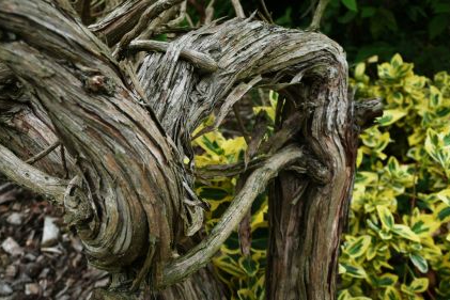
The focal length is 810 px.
more distant of pixel [326, 254] / the yellow-green leaf at [390, 116]: The yellow-green leaf at [390, 116]
real distance the yellow-green leaf at [390, 116] to pixel [326, 254]: 0.431 meters
pixel [313, 80] depth estimate: 0.971 meters
